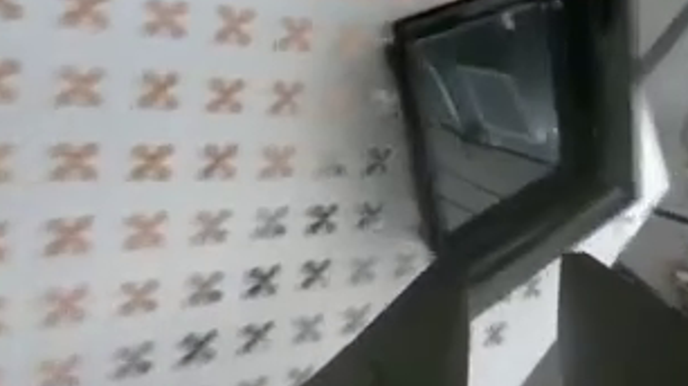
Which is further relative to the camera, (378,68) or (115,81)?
(378,68)

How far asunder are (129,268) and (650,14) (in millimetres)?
1915

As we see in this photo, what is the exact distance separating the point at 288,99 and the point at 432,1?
3.6 cm

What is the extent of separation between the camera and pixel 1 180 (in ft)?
0.356

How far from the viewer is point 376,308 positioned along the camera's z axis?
6.15 inches

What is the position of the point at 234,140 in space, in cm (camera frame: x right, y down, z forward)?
(-1.8, -0.9, 12.7)

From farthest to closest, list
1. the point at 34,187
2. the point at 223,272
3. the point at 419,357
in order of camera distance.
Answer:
the point at 223,272
the point at 34,187
the point at 419,357

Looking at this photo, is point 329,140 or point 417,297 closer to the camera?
point 417,297

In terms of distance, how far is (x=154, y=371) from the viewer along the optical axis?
5.14 inches

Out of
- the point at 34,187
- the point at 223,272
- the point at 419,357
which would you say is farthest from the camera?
the point at 223,272

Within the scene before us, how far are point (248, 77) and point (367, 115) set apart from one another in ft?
0.086

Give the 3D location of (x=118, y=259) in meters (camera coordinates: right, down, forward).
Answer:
(-0.035, 0.010, 0.121)

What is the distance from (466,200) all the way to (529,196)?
1.7 centimetres

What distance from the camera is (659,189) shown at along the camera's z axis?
0.211m

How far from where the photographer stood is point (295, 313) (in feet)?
0.474

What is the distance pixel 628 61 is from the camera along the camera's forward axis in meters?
0.153

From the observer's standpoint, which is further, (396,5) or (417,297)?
(396,5)

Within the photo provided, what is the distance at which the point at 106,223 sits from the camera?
0.389 feet

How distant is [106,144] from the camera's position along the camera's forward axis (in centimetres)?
11.5

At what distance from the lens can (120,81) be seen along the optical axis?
0.372 ft

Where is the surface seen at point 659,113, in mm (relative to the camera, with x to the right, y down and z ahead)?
(888, -224, 1946)

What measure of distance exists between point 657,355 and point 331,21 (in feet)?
0.274
